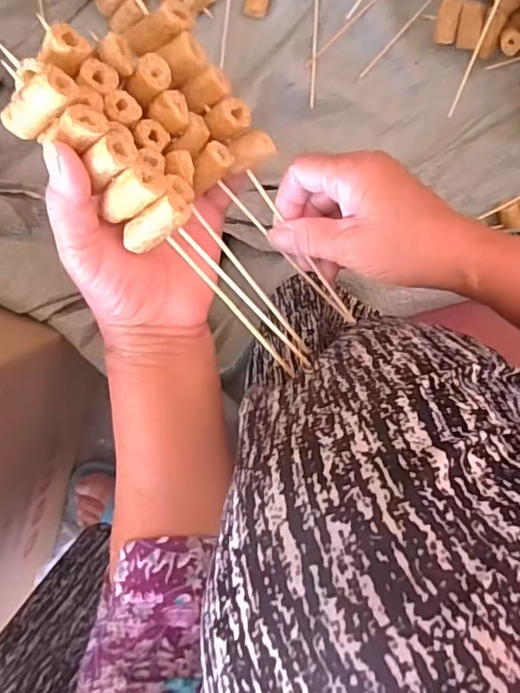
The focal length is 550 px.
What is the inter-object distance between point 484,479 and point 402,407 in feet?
0.110

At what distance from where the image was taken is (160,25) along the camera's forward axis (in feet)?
0.968

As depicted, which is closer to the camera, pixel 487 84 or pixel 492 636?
pixel 492 636

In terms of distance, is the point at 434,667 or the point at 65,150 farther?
the point at 65,150

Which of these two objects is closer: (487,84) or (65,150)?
(65,150)

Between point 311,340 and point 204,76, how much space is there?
0.577ft

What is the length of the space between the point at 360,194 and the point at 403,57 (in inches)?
12.30

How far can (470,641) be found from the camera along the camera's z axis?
126 mm

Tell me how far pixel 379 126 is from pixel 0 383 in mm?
408

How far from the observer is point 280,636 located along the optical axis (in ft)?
0.460

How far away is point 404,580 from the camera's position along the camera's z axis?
0.132 m

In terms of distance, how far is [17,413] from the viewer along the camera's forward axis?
431mm

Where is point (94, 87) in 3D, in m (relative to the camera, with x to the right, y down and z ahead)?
(-0.084, -0.132, 0.283)

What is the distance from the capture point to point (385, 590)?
13.2 centimetres

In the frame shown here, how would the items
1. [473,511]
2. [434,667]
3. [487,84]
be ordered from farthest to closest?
[487,84], [473,511], [434,667]

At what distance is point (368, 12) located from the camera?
0.506 meters

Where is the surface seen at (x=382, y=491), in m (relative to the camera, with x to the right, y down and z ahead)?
(0.033, 0.039, 0.148)

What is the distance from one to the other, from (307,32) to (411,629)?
0.531m

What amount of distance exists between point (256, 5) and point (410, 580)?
548 millimetres

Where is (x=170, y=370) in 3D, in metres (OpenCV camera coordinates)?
(-0.050, 0.013, 0.321)

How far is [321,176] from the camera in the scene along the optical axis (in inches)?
12.03

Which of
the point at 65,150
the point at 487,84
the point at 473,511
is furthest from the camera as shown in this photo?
the point at 487,84

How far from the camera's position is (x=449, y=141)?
0.529m
